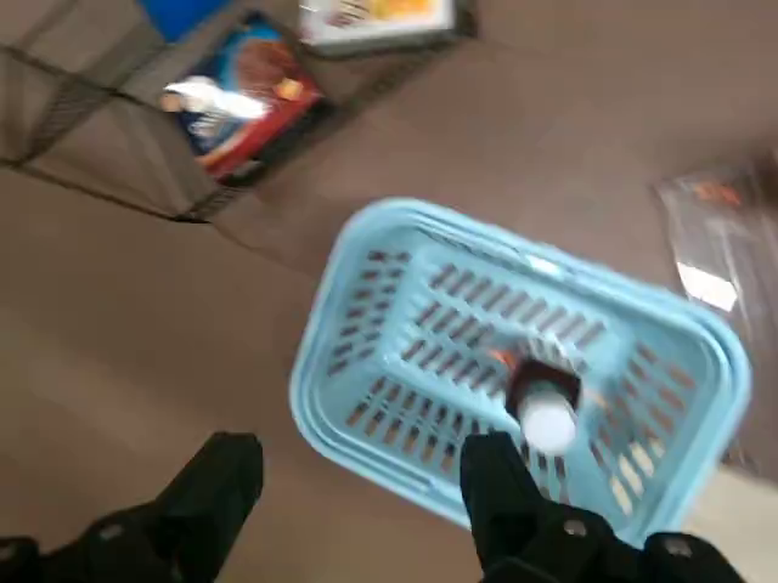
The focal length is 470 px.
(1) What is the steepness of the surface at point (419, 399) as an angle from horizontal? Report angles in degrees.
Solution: 86
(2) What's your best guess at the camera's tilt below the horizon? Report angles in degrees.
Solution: 75
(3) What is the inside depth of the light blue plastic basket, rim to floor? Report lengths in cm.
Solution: 17.9
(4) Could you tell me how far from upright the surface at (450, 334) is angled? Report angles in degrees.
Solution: 89
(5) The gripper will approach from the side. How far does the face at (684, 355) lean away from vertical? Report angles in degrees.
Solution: 5
